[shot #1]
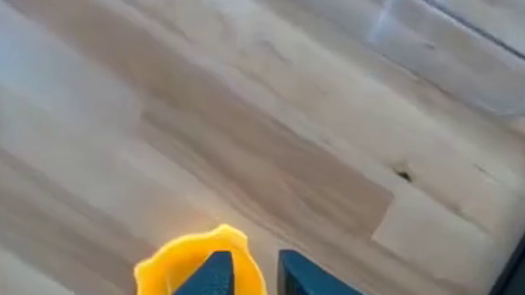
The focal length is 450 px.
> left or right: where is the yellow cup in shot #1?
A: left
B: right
A
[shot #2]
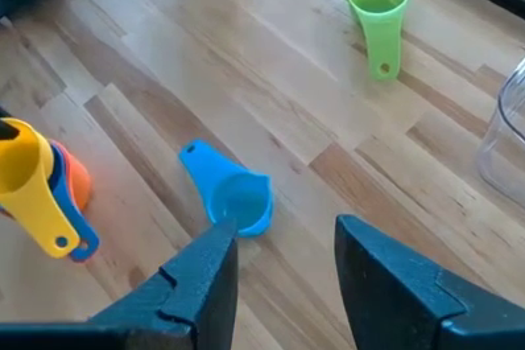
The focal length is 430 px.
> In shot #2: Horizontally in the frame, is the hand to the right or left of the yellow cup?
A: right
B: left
A
